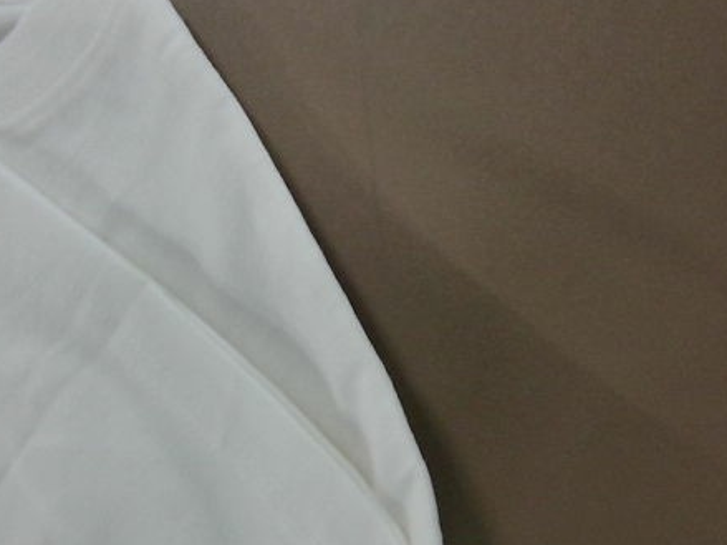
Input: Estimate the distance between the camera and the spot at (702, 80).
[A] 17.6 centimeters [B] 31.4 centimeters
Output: [A]
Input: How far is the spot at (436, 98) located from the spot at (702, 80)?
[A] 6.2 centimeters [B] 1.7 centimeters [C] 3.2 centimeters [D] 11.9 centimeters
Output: [A]
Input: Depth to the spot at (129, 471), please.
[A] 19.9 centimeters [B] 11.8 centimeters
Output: [A]
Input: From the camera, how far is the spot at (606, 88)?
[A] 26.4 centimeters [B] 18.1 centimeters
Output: [B]
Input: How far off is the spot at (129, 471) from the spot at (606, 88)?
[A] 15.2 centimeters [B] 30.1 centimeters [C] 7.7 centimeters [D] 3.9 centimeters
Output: [A]
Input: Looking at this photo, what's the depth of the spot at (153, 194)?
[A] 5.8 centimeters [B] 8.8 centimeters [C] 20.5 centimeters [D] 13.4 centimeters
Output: [C]
